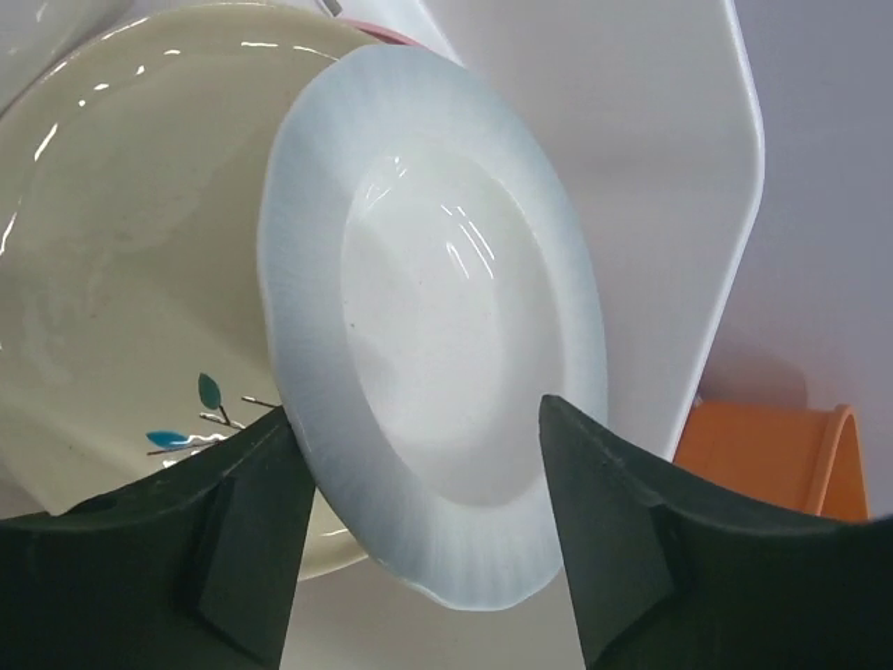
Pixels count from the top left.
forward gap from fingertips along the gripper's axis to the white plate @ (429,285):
2.0 in.
